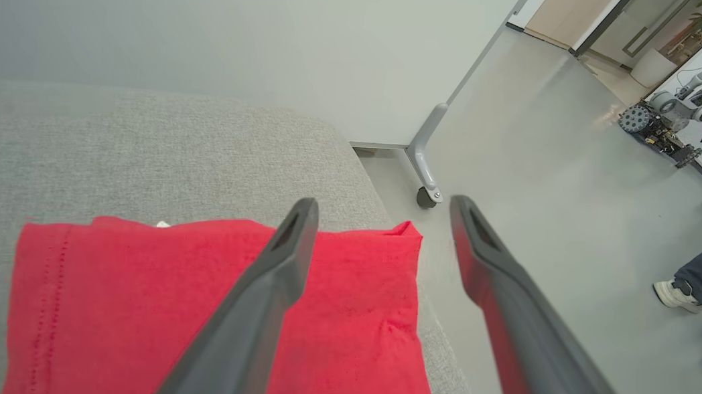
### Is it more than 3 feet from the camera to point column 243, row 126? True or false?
false

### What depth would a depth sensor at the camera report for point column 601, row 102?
8.4 feet

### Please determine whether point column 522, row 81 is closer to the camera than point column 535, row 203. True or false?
false

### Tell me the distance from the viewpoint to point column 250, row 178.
1.0 feet

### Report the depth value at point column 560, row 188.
4.9 feet

